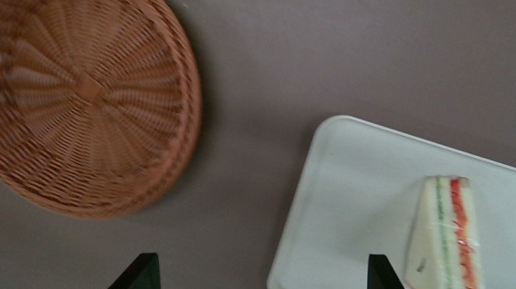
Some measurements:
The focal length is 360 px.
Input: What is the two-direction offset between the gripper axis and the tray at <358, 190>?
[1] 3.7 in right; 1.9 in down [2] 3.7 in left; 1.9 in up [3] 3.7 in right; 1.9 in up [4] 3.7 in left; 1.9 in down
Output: [1]
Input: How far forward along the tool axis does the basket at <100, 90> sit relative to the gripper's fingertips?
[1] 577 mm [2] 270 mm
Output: [2]
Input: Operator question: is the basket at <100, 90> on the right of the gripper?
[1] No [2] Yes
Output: [1]
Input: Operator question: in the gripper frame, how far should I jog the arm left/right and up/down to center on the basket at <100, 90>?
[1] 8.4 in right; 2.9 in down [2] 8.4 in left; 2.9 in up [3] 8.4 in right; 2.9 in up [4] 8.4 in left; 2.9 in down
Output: [2]
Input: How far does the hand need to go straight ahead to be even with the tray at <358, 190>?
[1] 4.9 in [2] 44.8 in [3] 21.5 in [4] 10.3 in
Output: [4]
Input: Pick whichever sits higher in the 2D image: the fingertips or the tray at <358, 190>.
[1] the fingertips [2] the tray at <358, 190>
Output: [2]
